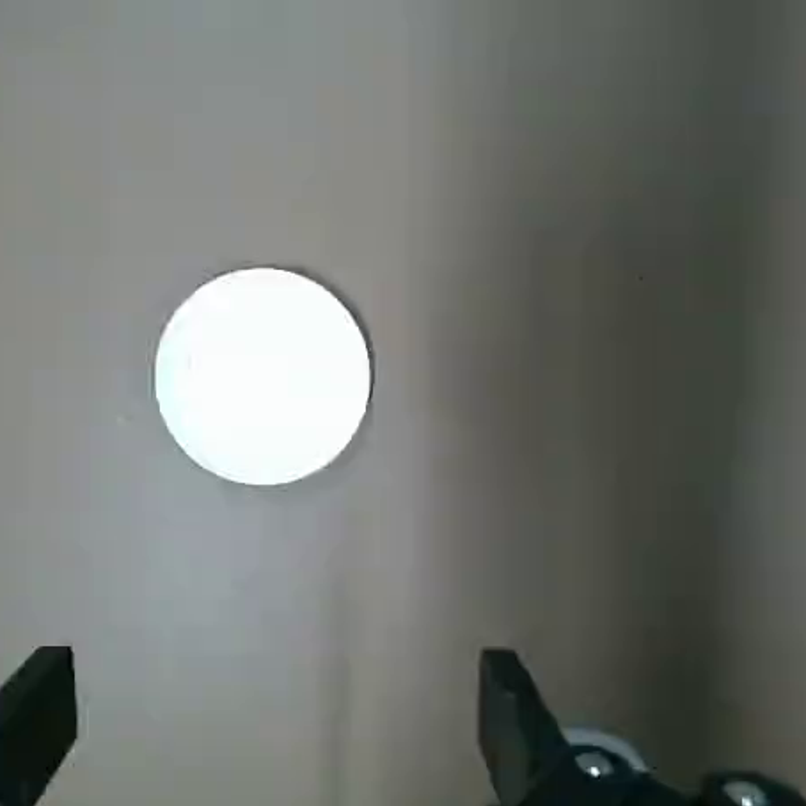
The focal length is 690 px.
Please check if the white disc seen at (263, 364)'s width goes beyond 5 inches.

yes

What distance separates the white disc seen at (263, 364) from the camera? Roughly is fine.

around 60 centimetres

